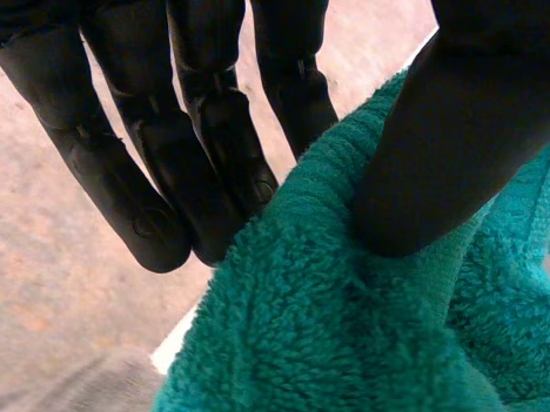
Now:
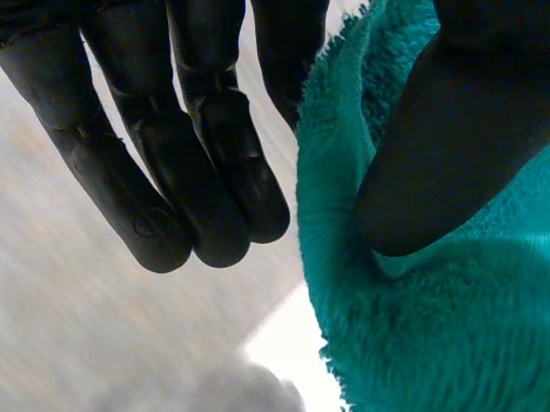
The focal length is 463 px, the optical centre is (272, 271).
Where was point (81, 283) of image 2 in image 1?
out of view
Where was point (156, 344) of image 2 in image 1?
[55, 350]
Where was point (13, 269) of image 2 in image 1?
out of view
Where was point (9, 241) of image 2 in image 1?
out of view
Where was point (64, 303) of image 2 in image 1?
out of view
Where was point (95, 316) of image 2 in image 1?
out of view
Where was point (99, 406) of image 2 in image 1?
out of view
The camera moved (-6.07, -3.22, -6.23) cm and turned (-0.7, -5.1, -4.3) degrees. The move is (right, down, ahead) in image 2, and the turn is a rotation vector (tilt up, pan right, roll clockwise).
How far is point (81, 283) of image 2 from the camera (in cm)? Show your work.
Match in image 1: out of view, so can't triangulate
Estimated depth ≈ 60.8 cm
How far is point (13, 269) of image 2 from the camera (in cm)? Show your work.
Match in image 1: out of view, so can't triangulate
Estimated depth ≈ 57.0 cm
